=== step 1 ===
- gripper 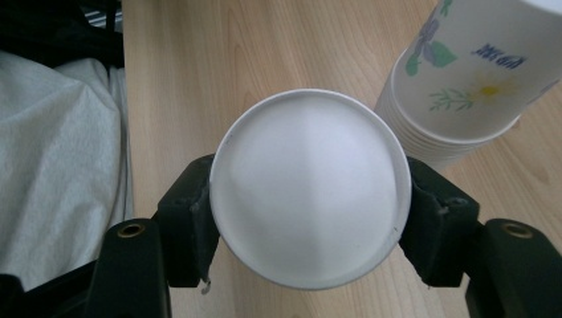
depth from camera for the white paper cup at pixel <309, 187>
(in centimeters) 8.2
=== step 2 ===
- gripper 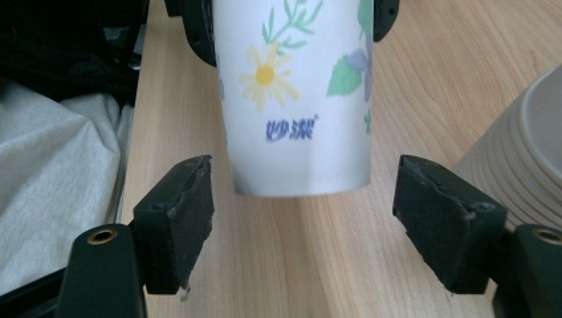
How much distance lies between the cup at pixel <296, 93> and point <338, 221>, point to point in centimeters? 13.0
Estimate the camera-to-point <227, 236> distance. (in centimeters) 19.9
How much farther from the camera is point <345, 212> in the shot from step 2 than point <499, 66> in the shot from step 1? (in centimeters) 9.0
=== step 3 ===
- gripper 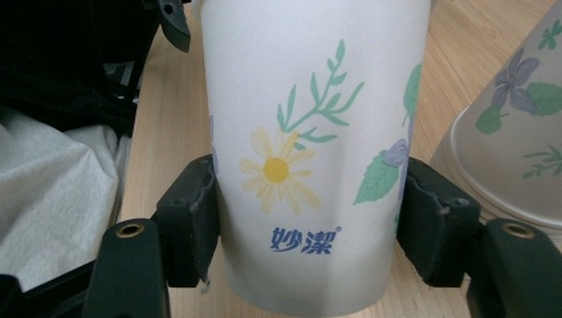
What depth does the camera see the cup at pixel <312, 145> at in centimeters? 6.2
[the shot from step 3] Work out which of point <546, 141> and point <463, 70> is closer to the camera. point <546, 141>
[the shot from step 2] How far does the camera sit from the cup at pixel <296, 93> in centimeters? 8.6
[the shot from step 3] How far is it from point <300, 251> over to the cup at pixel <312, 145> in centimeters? 2.7
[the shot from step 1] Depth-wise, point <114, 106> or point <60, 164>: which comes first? point <60, 164>
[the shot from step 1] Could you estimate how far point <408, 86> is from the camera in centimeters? 15.1
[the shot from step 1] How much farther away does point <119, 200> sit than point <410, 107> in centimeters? 11.0
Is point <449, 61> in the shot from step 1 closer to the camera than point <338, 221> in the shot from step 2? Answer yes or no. Yes
